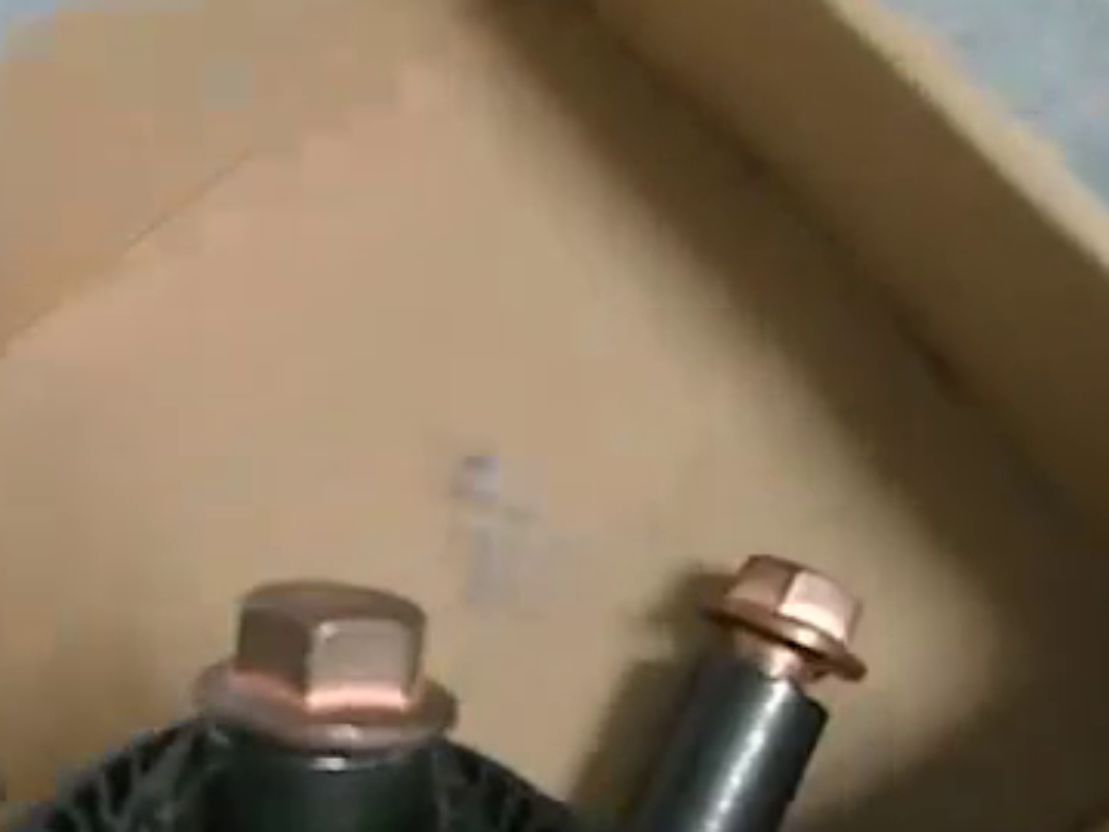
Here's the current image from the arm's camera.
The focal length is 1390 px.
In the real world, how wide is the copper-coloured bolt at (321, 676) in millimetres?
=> 19 mm
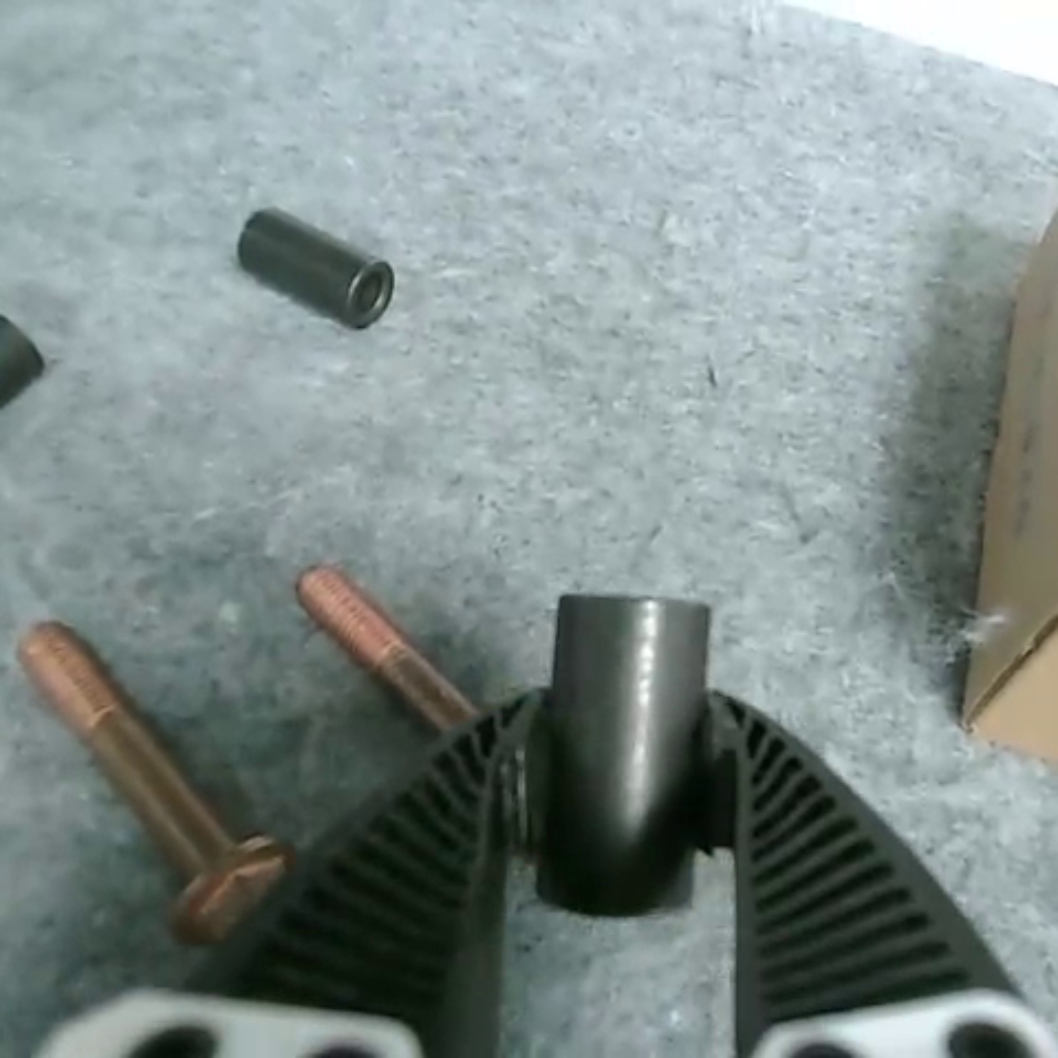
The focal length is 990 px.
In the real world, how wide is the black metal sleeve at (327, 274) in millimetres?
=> 17 mm
